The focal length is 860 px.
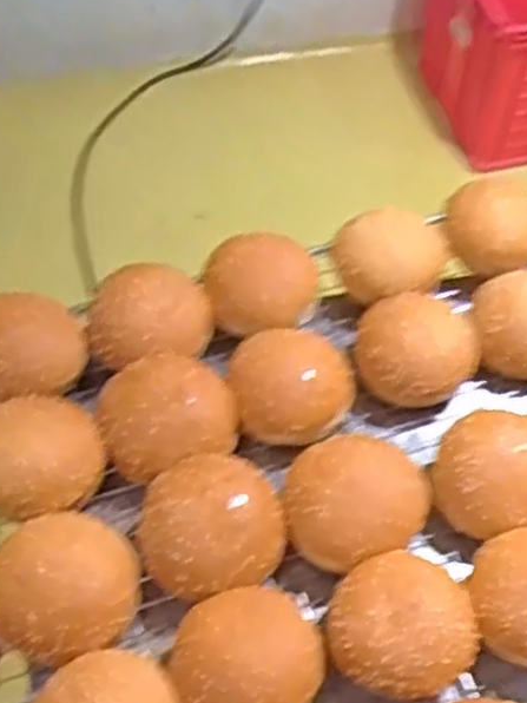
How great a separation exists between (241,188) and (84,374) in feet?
5.05

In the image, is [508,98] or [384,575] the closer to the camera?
[384,575]

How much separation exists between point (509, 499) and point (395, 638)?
149 mm

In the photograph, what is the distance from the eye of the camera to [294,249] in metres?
0.75

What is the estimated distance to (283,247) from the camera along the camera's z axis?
0.74 m

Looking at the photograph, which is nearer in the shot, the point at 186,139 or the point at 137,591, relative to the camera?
the point at 137,591

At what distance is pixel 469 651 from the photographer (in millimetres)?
529

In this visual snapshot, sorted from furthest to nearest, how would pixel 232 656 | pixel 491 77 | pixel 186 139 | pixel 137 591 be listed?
pixel 186 139 > pixel 491 77 > pixel 137 591 > pixel 232 656

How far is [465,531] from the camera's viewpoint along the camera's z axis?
0.61 m

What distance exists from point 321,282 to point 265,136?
1515mm

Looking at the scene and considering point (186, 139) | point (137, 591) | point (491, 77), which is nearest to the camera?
point (137, 591)

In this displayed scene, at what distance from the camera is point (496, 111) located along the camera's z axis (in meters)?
1.98

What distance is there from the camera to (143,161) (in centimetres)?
208.3

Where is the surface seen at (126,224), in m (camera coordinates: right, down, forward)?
(-0.311, -0.287, 2.068)

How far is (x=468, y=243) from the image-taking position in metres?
0.75

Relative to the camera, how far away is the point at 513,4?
2.00 m

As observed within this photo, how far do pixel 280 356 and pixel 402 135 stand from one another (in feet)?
5.85

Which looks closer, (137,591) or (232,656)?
(232,656)

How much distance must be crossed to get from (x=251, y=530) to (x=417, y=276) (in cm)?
27.5

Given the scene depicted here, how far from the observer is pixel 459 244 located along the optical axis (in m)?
0.76

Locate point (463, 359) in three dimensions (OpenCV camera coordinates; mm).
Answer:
(162, 6, 686)

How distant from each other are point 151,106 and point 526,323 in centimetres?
158.2

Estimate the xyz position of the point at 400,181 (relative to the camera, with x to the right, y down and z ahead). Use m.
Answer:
(0.370, -0.453, 2.346)
